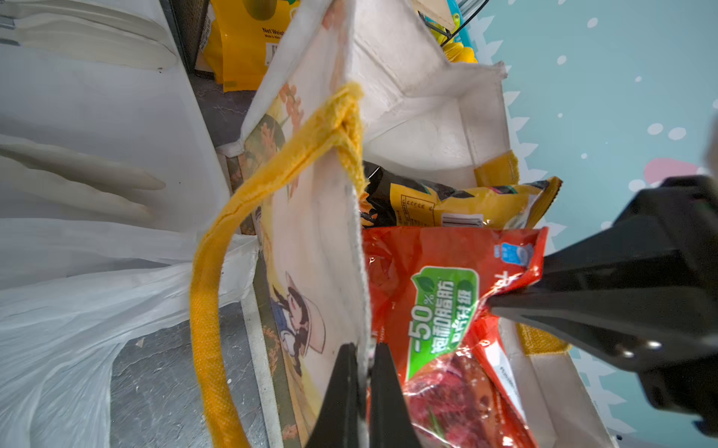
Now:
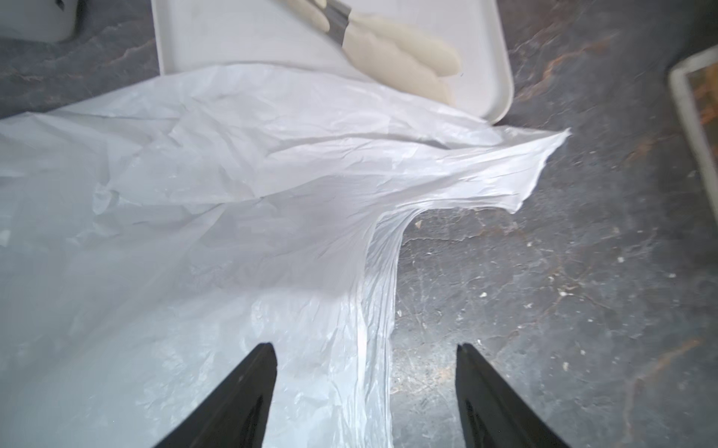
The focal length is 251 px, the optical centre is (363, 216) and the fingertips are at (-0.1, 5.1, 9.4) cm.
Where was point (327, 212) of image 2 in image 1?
out of view
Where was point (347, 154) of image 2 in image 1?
out of view
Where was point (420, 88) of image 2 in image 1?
[107, 210]
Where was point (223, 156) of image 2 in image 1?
out of view
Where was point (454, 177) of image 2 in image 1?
[161, 296]
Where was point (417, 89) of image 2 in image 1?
[104, 210]
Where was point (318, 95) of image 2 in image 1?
out of view
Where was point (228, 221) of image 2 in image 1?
out of view
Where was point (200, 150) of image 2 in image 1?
out of view
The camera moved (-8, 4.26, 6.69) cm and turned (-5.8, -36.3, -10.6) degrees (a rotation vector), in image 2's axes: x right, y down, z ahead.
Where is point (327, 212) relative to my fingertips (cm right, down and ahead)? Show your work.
Same point in image 1: out of view, so can't triangulate
Depth ≈ 18.6 cm
Right of the camera = (x - centre x) * depth / focal length = (327 - 363) * 18.6 / 251 = -2.7 cm
Down from the camera = (y - centre y) * depth / focal length = (212 - 216) * 18.6 / 251 = -0.3 cm
From the fingertips = (right, down, depth) - fingertips = (-2.7, -0.3, 18.6) - (-0.1, 5.1, 9.4) = (-2.6, -5.4, 9.2) cm
Would closing now pinch that exact spot? no
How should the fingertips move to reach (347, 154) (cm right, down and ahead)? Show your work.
Same point in image 1: out of view, so can't triangulate
Depth ≈ 17.4 cm
Right of the camera ≈ -1.1 cm
Down from the camera ≈ -4.0 cm
From the fingertips = (right, down, depth) - fingertips = (-1.1, -4.0, 17.4) - (-0.1, 5.1, 9.4) = (-1.0, -9.1, 8.0) cm
Would closing now pinch that exact spot? no
